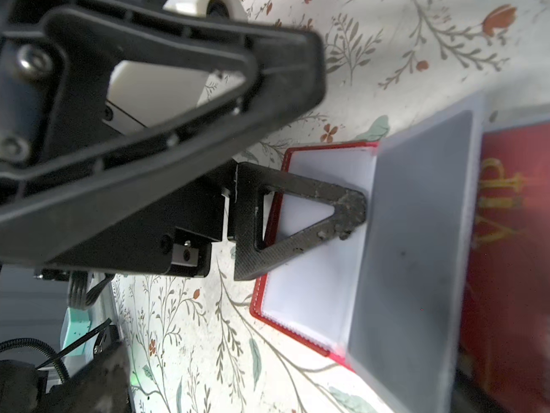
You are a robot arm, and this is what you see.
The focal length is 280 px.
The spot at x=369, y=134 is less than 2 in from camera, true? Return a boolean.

False

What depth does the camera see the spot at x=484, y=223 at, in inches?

It's roughly 3.7 in from the lens.

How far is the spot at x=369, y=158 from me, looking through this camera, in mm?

Estimated at 145 mm.

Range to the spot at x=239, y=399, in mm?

Somewhere near 185 mm.

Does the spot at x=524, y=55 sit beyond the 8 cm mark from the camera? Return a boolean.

True

